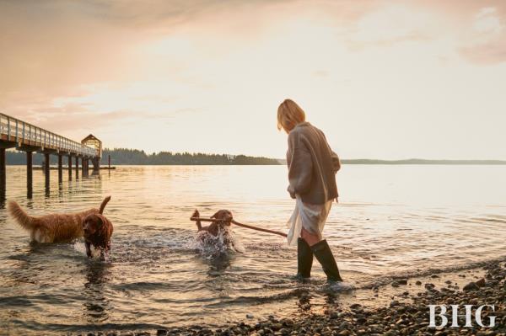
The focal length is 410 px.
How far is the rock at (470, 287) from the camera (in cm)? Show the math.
Edges: (462, 289), (479, 286)
Physical span ≈ 24.7 cm
Span in pixels = √((479 − 462)² + (289 − 286)²) = 17 px
Distance = focal length × physical span ÷ span in pixels = 410 × 24.7 ÷ 17 = 595.7 cm
